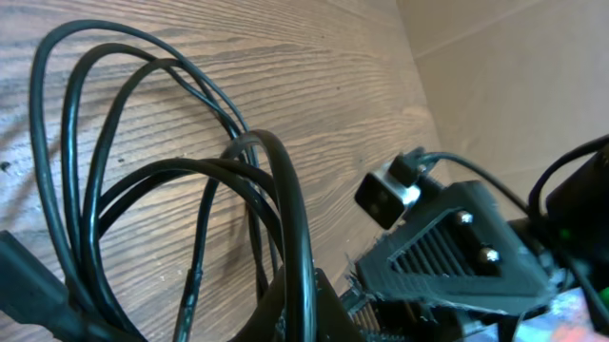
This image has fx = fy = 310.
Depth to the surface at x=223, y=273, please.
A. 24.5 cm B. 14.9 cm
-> A
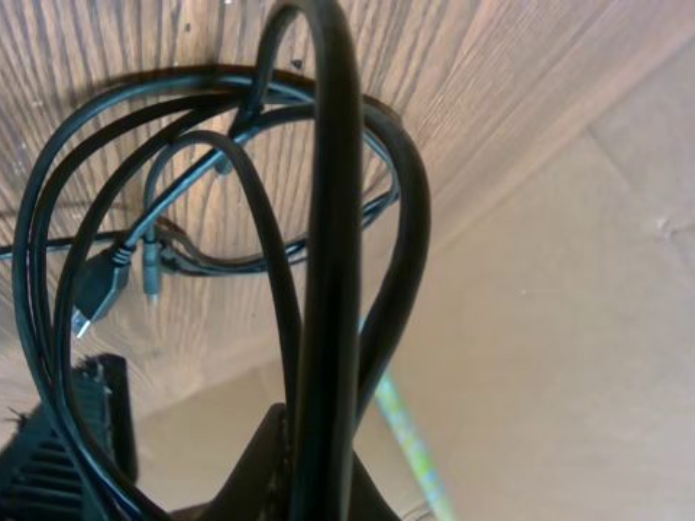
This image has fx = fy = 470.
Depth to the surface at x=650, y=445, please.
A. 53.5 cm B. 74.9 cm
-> A
